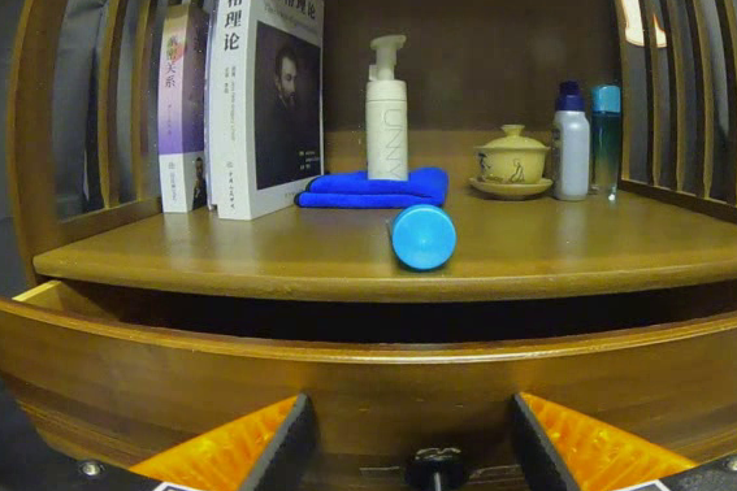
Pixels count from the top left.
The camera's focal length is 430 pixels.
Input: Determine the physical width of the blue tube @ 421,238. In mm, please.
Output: 34 mm
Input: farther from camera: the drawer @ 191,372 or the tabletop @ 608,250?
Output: The tabletop
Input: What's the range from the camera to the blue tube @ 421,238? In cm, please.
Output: 21.5 cm
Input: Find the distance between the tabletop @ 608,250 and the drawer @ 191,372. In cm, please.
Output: 24.2 cm
